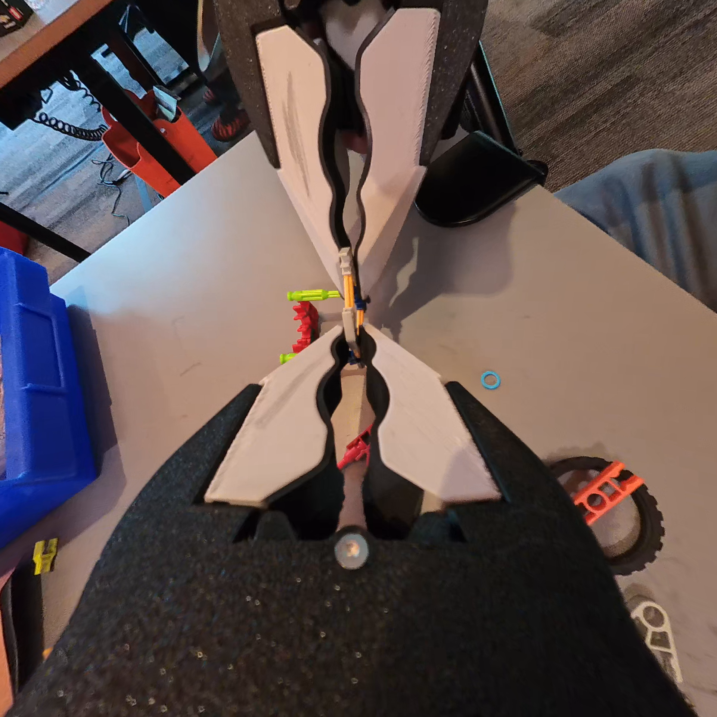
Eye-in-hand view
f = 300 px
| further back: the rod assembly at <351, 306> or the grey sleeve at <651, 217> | The grey sleeve. |
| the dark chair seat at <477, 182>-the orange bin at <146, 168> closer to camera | The dark chair seat. |
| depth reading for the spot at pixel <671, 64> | 98.2 cm. |
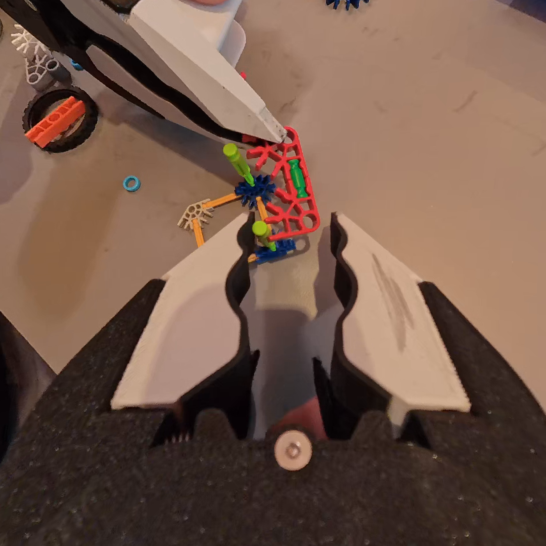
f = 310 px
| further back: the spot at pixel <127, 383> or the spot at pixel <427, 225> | The spot at pixel <427, 225>. |
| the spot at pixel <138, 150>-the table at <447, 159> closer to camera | The table at <447, 159>. |
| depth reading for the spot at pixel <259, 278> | 17.1 cm. |
